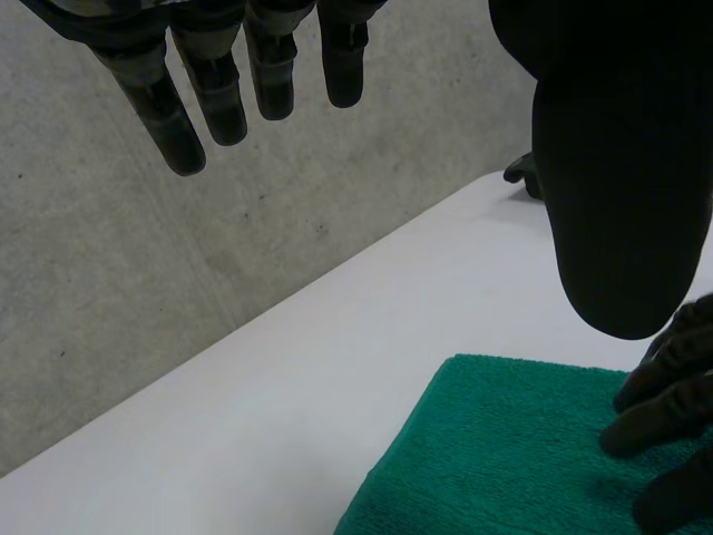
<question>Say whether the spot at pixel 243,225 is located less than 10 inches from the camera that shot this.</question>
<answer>No</answer>
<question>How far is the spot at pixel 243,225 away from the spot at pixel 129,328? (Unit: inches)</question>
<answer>8.7 inches</answer>
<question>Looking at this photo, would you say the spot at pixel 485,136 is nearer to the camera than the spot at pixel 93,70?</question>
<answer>No</answer>
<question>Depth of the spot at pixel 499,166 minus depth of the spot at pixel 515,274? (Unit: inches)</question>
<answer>20.0 inches</answer>
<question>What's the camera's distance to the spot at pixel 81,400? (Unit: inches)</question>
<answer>23.1 inches</answer>
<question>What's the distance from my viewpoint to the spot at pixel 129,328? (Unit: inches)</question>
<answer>24.0 inches</answer>
